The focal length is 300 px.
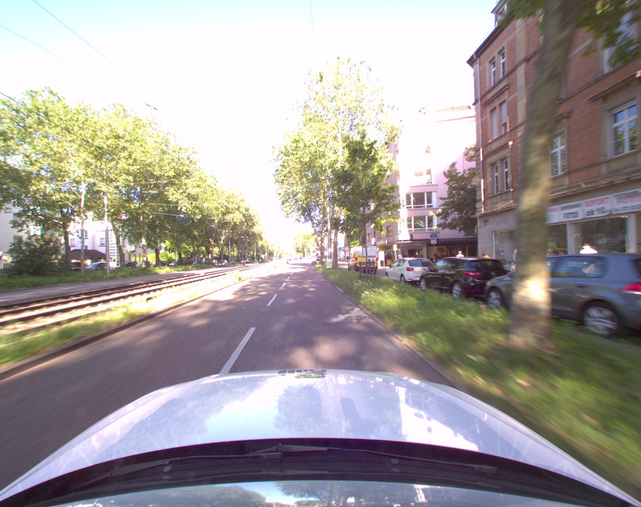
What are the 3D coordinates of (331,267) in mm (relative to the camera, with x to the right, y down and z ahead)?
(916, 1340, 29137)

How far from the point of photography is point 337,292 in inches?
504

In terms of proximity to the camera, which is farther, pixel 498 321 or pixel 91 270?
pixel 91 270

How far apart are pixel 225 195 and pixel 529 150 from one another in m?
60.3

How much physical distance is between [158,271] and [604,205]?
4078cm

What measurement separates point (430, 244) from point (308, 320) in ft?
109

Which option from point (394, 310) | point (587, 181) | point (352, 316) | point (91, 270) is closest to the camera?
point (394, 310)

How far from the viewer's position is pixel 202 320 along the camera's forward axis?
7.19 metres

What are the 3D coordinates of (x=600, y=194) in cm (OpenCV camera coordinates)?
(1201, -250, 1395)

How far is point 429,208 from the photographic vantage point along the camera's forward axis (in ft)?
121

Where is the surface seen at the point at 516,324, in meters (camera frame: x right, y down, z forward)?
(2.75, 0.99, 4.47)

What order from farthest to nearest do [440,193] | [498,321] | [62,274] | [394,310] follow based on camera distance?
1. [440,193]
2. [62,274]
3. [394,310]
4. [498,321]

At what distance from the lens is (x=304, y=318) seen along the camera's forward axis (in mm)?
7360

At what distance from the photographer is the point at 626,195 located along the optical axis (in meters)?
12.9

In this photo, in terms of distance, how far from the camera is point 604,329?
537 centimetres

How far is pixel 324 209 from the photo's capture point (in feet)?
114

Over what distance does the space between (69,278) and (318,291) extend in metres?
22.7

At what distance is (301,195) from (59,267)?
2772cm

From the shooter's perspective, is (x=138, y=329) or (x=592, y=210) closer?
(x=138, y=329)

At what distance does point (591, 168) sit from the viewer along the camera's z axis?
14.6 meters

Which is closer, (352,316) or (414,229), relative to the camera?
(352,316)

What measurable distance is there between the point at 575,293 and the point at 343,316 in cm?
448

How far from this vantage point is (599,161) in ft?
46.3
